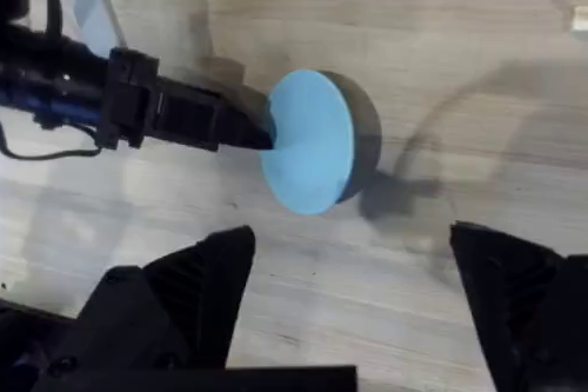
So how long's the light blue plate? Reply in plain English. Measured end to end, the light blue plate is approximately 11.3 centimetres.
